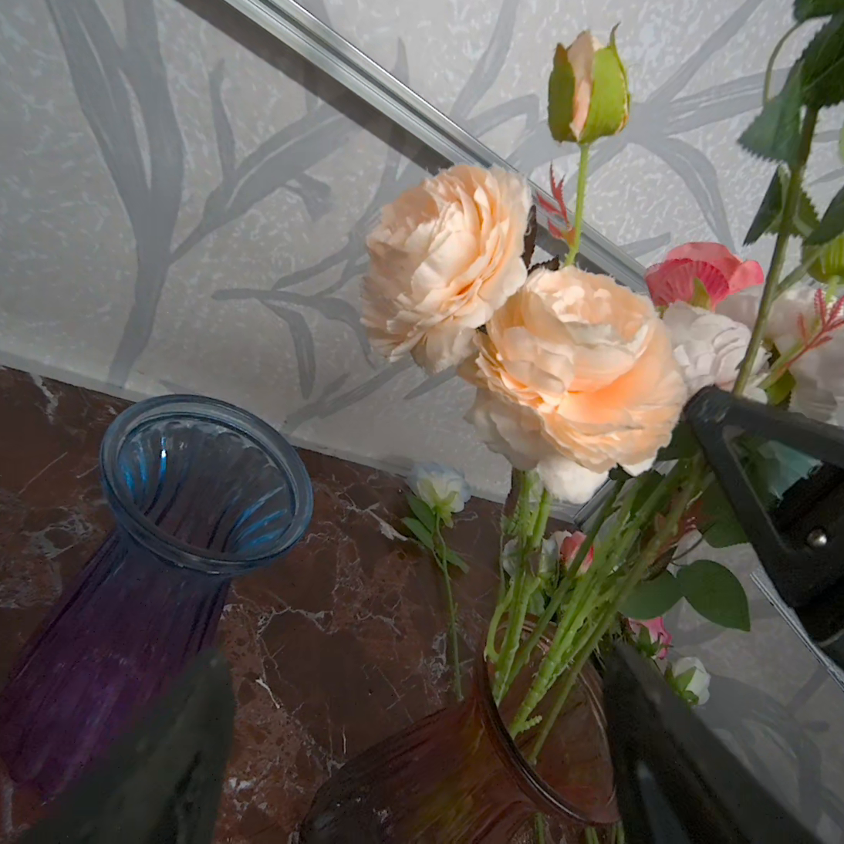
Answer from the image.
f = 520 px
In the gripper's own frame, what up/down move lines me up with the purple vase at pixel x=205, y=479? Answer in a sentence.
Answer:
The up/down move of the end effector in its own frame that lines it up with the purple vase at pixel x=205, y=479 is 0.089 m down.
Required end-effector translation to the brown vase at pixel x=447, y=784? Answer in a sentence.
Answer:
In the tool frame, the brown vase at pixel x=447, y=784 is offset from the fingertips by 0.017 m to the right, 0.219 m down and 0.094 m forward.
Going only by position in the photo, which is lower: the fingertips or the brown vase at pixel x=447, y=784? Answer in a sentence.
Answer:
In the photo, the brown vase at pixel x=447, y=784 appears lower than the fingertips.
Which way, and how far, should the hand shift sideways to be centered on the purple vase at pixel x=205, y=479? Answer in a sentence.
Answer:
Relative to the jaws, the side-to-side position of the purple vase at pixel x=205, y=479 is 0.117 m to the left.
